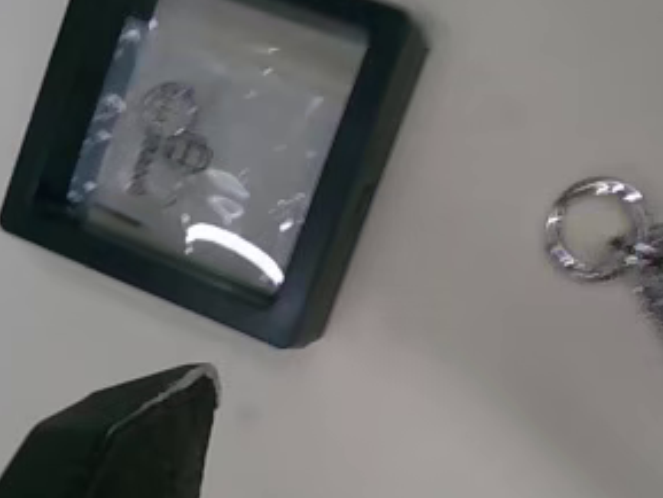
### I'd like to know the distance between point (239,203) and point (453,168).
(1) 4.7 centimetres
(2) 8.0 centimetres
1

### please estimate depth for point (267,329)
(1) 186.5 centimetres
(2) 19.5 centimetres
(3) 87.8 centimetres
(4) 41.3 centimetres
2

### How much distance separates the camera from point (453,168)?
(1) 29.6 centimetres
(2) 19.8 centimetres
2

